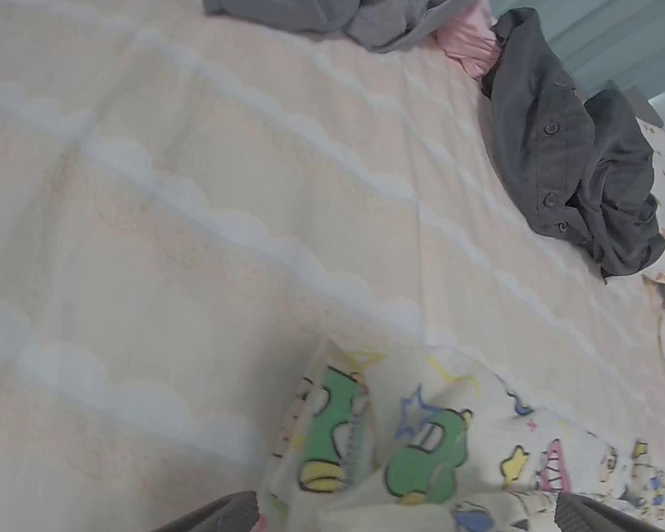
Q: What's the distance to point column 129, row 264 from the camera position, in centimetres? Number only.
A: 11.2
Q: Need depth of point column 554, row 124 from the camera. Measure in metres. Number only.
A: 0.241
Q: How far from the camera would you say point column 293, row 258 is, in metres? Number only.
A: 0.143
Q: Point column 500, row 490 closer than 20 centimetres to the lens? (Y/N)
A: Y
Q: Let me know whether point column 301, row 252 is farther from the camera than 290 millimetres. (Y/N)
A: N
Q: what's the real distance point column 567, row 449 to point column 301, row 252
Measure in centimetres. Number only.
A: 20.8
